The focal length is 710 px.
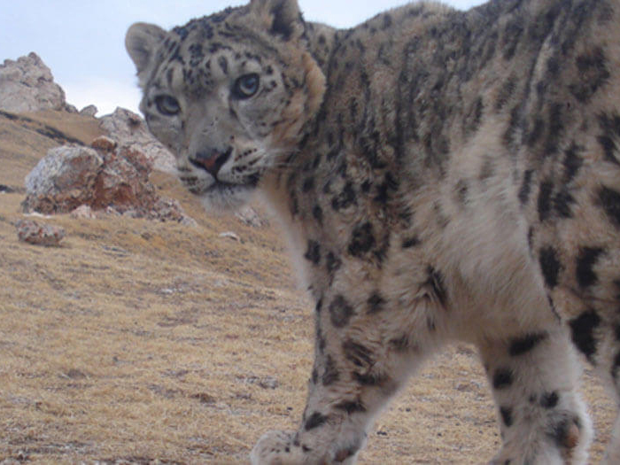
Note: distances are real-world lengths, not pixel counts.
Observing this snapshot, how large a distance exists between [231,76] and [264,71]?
194 mm

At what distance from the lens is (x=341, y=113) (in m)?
3.85

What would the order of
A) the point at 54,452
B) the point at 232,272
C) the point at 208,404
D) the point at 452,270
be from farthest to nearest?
the point at 232,272 > the point at 208,404 > the point at 54,452 > the point at 452,270

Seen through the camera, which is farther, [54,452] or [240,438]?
[240,438]

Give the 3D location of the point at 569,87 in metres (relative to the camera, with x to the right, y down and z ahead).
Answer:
(0.90, -0.51, 2.46)

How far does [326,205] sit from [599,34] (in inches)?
62.9

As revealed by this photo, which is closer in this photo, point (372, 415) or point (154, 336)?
point (372, 415)

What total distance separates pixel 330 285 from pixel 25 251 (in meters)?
12.7

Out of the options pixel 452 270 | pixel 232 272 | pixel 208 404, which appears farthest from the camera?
pixel 232 272

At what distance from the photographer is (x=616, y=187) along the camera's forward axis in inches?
88.8

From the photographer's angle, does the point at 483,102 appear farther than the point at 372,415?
No

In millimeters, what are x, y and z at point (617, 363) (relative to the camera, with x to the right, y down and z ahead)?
(985, 420, 2262)

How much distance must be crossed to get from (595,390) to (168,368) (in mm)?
5323

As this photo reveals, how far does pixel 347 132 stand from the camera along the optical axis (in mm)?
3735

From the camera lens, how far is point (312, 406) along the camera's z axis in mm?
3623

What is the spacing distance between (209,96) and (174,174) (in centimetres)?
53

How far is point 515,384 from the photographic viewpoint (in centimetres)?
405

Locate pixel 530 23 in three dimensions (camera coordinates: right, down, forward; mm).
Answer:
(905, -856, 2898)

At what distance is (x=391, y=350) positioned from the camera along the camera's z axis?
3.47 metres

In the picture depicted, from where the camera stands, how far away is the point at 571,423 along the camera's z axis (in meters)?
3.94

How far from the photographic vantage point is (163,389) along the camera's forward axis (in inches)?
282

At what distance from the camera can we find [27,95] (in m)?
73.5

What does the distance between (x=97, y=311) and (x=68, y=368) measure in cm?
425
